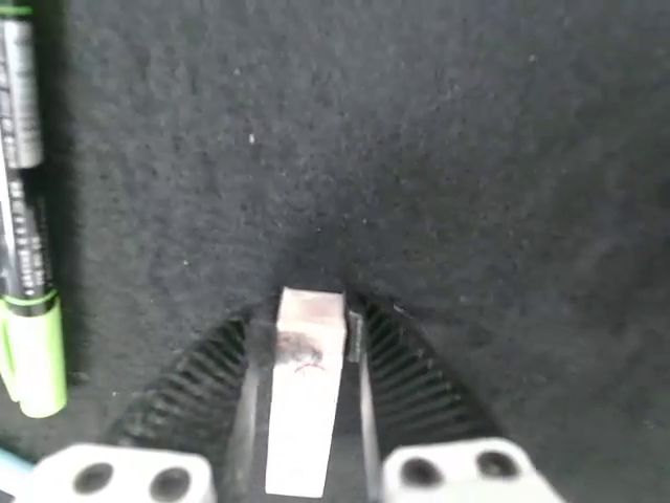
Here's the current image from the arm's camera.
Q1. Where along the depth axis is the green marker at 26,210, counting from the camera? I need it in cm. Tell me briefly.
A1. Looks like 10.4 cm.

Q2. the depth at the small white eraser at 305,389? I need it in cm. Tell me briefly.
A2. Roughly 12.0 cm.

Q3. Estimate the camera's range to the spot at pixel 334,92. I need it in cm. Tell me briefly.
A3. About 9.0 cm from the camera.

